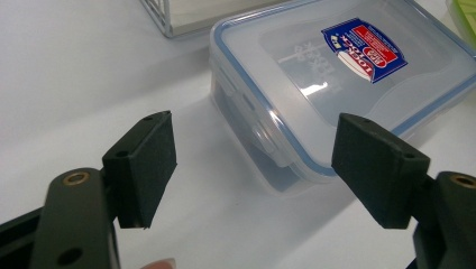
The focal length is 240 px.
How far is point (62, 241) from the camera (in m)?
0.051
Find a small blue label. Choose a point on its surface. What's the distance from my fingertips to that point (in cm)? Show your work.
Where the fingertips would meet: pixel (248, 124), depth ≈ 10.8 cm
Small blue label: pixel (364, 48), depth ≈ 17.1 cm
Forward = object depth - fingertip depth = 17.1 - 10.8 = 6.3 cm
Right of the fingertips ≈ 8.4 cm
Down from the fingertips ≈ -5.6 cm
Straight-line distance = sqrt(forward^2 + right^2 + down^2) = sqrt(6.3^2 + 8.4^2 + (-5.6)^2) = 11.9 cm
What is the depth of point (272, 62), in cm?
15.0
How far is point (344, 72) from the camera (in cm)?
15.7
